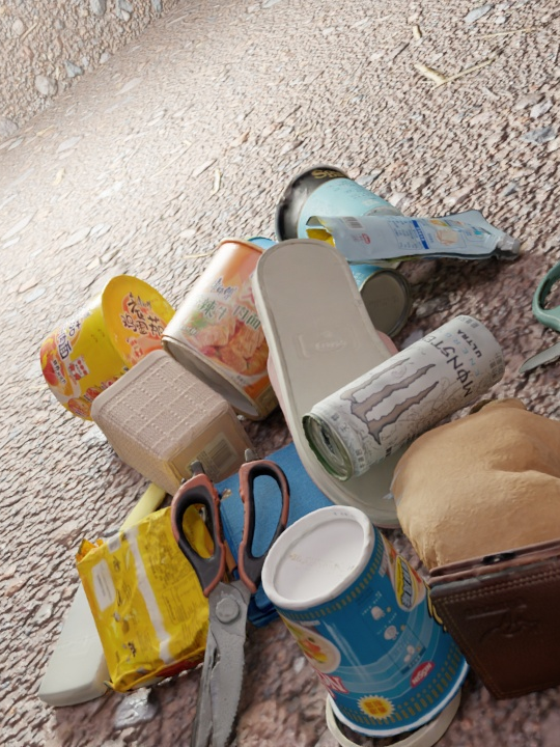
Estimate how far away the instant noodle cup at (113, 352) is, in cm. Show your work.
Edge pixels: (54, 396), (158, 292)
Real size ≈ 15.5 cm
Apparent size = √((158 − 54)² + (396 − 292)²) = 147 px
Focal length ≈ 950 px
Depth = focal length × real size ÷ apparent size = 950 × 15.5 ÷ 147 = 100.2 cm
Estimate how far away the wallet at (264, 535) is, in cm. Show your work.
Edge pixels: (234, 474), (275, 619)
Real size ≈ 11.4 cm
Apparent size = √((275 − 234)² + (619 − 474)²) = 151 px
Depth = focal length × real size ÷ apparent size = 950 × 11.4 ÷ 151 = 71.7 cm
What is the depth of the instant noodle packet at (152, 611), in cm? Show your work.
Edge pixels: (144, 518), (143, 686)
Real size ≈ 12.5 cm
Apparent size = √((144 − 143)² + (686 − 518)²) = 168 px
Depth = focal length × real size ÷ apparent size = 950 × 12.5 ÷ 168 = 70.7 cm
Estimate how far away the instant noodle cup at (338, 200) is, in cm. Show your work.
Edge pixels: (276, 236), (396, 207)
Real size ≈ 12.8 cm
Apparent size = √((396 − 276)² + (236 − 207)²) = 123 px
Depth = focal length × real size ÷ apparent size = 950 × 12.8 ÷ 123 = 98.9 cm
